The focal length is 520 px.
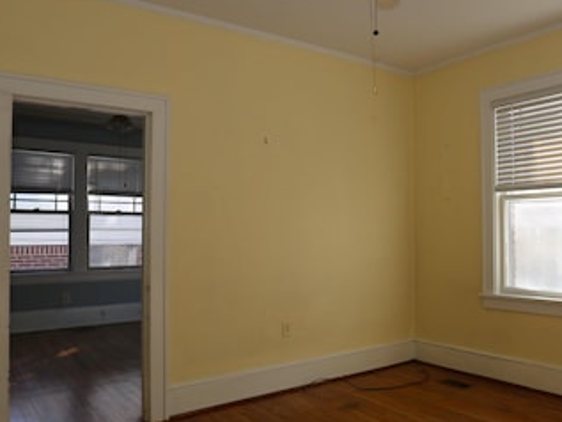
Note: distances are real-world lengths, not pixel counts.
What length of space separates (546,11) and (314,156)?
216 centimetres

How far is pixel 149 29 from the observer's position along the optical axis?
3890 millimetres

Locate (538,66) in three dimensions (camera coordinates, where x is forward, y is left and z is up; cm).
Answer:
(389, -208, 117)

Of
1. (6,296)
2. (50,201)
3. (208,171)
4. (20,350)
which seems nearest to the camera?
(6,296)

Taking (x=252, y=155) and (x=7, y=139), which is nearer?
(x=7, y=139)

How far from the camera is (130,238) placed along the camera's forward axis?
325 inches

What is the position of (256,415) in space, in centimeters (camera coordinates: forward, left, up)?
(374, 15, -146)

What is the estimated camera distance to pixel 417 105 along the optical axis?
510cm

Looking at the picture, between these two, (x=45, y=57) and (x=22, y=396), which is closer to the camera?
(x=45, y=57)

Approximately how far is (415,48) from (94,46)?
2.50 meters

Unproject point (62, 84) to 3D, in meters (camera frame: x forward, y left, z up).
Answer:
(3.59, 1.31, 0.79)

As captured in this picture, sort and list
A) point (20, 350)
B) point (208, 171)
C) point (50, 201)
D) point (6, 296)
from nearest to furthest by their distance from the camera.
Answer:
point (6, 296)
point (208, 171)
point (20, 350)
point (50, 201)

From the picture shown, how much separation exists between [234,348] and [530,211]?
2.64 m

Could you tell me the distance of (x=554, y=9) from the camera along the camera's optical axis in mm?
3482

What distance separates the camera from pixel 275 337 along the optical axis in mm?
4274

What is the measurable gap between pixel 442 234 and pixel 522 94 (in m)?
1.47

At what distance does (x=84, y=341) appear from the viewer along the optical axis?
6.81 metres

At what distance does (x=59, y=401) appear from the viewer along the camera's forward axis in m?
4.42

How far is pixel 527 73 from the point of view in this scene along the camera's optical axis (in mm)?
3977

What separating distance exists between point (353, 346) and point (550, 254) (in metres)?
1.92

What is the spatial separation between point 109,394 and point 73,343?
7.94 feet

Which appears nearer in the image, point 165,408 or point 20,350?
point 165,408

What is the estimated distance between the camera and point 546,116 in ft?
12.6
